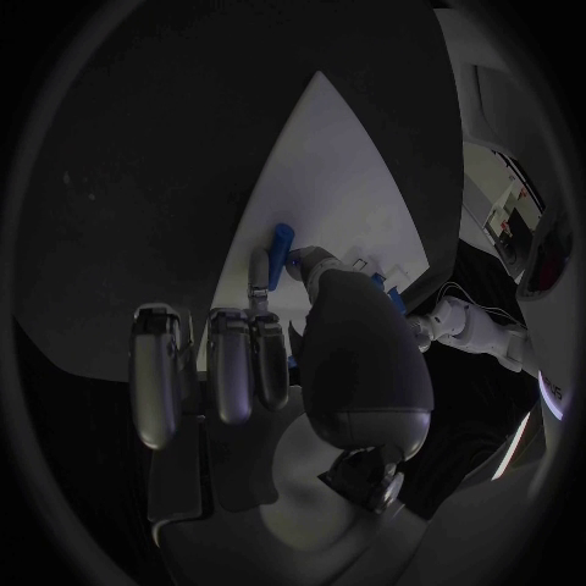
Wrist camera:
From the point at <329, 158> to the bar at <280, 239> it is 6 centimetres.
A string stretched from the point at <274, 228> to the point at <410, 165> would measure 13 centimetres.
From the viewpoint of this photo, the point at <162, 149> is 6 centimetres away.
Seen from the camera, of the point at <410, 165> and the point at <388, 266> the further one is the point at <388, 266>.
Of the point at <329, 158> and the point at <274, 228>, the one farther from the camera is the point at <274, 228>.
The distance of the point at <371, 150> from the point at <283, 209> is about 7 centimetres.
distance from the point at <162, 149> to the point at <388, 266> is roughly 26 centimetres
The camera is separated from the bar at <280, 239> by 12 centimetres.
